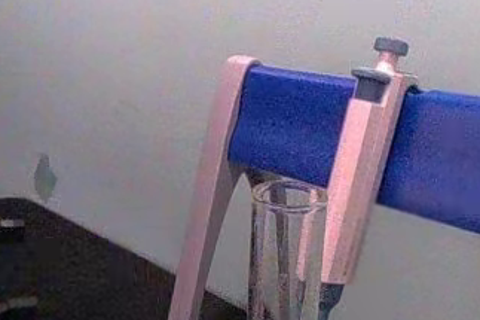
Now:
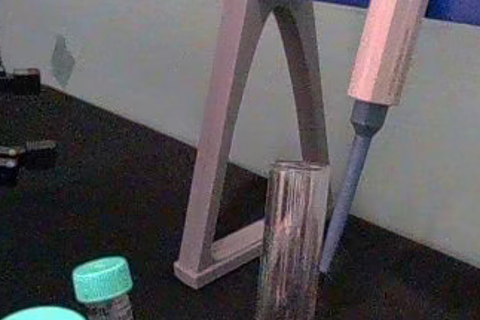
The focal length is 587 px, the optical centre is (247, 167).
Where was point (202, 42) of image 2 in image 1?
[180, 175]
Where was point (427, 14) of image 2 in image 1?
[377, 201]
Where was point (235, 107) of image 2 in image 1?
[207, 263]
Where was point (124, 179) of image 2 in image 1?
[100, 309]
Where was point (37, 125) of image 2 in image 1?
[18, 246]
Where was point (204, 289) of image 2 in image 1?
out of view
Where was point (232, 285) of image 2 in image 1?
out of view
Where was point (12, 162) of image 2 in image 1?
out of view
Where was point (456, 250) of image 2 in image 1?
out of view
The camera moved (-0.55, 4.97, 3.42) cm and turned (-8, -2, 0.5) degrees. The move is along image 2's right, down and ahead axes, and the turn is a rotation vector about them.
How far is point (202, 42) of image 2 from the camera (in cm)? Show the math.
Match in image 1: (180, 175)
Lens distortion: small
With the camera's turn undone = (180, 175) rotated by (8, 2, -0.5) degrees = (200, 93)
Shift in y = 93 - 42 = 51 px
Pixels from centre = 93 - 167 = -74 px
Depth = (focal length * move down - pixels from centre * move ahead) / shift = (587 * 4.97 - (-74) * 3.42) / 51 = (2917.39 - (-253.08)) / 51 = 3170.47 / 51 = 62.2 cm
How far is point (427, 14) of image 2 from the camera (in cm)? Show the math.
Match in image 1: (377, 201)
Lens distortion: small
With the camera's turn undone = (377, 201) rotated by (8, 2, -0.5) degrees = (399, 118)
Shift in y = 118 - 14 = 104 px
Pixels from centre = 118 - 167 = -49 px
Depth = (focal length * move down - pixels from centre * move ahead) / shift = (587 * 4.97 - (-49) * 3.42) / 104 = (2917.39 - (-167.58)) / 104 = 3084.97 / 104 = 29.7 cm
